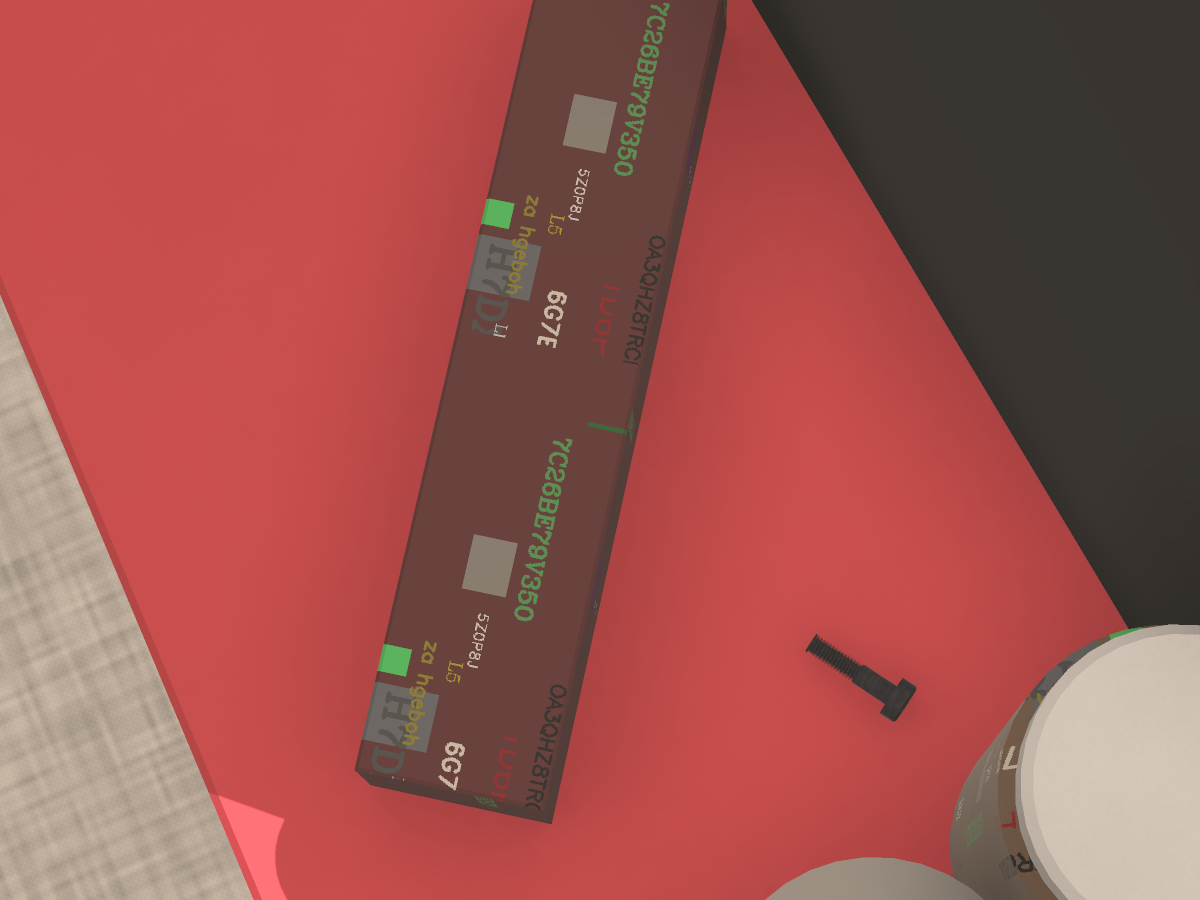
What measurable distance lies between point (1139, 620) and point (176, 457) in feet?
0.725

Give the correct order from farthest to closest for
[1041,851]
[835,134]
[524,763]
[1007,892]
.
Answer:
1. [835,134]
2. [524,763]
3. [1007,892]
4. [1041,851]

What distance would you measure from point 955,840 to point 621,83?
0.182m

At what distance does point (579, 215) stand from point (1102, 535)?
5.28 inches

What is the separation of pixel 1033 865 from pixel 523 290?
0.630 ft

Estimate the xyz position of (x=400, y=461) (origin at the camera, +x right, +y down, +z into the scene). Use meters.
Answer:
(-0.046, 0.003, 0.743)

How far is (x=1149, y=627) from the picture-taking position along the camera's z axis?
0.599m

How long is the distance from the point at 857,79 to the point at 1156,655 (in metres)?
0.171

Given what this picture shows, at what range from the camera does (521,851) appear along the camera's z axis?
72.5 centimetres

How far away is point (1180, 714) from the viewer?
576 millimetres

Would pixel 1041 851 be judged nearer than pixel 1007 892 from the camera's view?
Yes

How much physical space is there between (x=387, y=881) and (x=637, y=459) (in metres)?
0.111

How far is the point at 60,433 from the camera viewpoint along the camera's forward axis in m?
0.749

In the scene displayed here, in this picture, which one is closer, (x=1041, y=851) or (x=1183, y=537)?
(x=1041, y=851)

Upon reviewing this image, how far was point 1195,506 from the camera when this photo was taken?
0.609 meters

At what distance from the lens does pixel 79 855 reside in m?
1.330

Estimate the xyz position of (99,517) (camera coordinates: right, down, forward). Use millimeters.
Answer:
(-115, 15, 744)

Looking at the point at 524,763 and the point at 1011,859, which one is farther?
the point at 524,763

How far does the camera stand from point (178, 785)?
1.334 metres

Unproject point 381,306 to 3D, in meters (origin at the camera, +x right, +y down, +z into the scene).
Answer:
(-0.051, -0.033, 0.751)

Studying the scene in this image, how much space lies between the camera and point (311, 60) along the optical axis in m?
0.763

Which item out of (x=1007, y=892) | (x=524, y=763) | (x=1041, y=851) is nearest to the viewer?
(x=1041, y=851)

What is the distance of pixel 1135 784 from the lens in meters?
0.574
